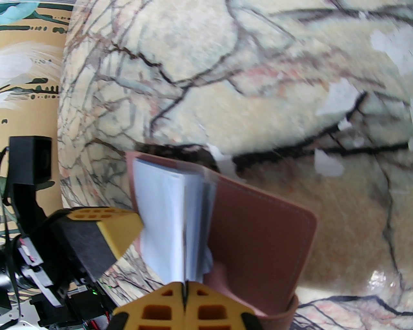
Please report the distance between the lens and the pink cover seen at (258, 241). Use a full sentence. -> From where the picture was taken, the pink cover seen at (258, 241) is about 10 cm away.
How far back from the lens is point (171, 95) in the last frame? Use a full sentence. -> Point (171, 95) in the last frame has a depth from the camera of 15 cm.
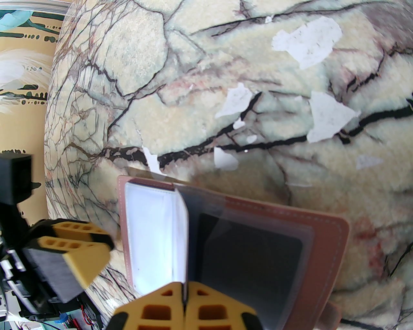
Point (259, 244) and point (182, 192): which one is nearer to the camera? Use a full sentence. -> Between point (259, 244) and point (182, 192), the one that comes first in depth is point (259, 244).
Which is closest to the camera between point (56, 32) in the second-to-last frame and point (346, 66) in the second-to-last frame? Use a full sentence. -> Checking point (56, 32) in the second-to-last frame against point (346, 66) in the second-to-last frame, the one with less depth is point (346, 66) in the second-to-last frame.
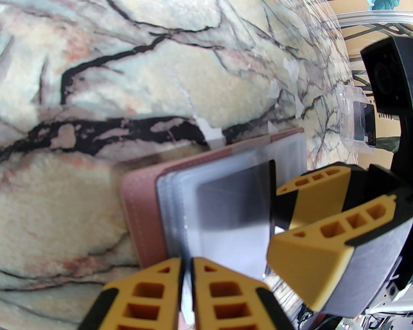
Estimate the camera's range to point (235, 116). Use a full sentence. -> Looking through the camera, point (235, 116) is about 12 cm away.
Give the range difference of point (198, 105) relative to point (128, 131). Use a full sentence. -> The camera's distance to point (198, 105) is greater than its distance to point (128, 131) by 2 cm.
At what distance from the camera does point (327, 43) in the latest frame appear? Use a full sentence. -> The depth of point (327, 43) in the latest frame is 29 cm.
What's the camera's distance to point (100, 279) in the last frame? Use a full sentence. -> The depth of point (100, 279) in the last frame is 8 cm.
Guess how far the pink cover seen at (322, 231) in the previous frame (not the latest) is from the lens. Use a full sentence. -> From where the picture was taken, the pink cover seen at (322, 231) in the previous frame (not the latest) is about 7 cm away.
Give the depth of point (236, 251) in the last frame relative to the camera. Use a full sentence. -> The range from the camera to point (236, 251) in the last frame is 12 cm.
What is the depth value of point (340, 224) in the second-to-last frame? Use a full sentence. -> The range from the camera to point (340, 224) in the second-to-last frame is 6 cm.
